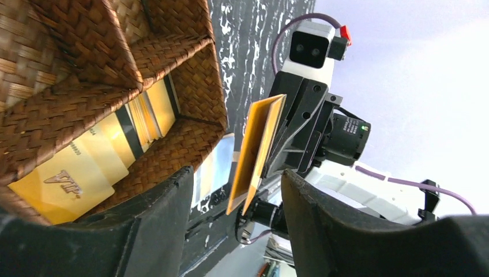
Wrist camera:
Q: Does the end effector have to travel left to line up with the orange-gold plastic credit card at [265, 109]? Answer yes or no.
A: no
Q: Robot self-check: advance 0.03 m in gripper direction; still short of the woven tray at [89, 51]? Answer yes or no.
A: yes
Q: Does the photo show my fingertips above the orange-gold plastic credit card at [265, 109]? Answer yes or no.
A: no
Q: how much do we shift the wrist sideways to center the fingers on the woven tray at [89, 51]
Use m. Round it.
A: left: 0.10 m
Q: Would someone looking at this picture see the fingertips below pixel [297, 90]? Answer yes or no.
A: yes
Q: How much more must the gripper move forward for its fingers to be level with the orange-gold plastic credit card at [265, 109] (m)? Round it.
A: roughly 0.03 m
